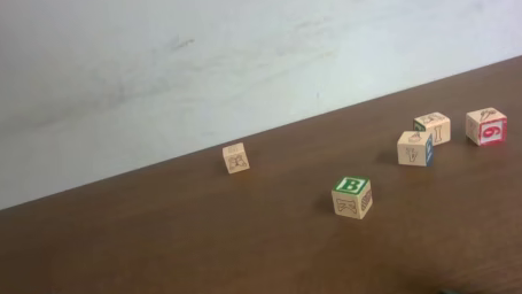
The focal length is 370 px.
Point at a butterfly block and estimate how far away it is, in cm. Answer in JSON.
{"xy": [350, 192], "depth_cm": 37.1}
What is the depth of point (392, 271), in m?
0.31
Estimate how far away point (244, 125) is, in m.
0.62
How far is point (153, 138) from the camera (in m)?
0.62
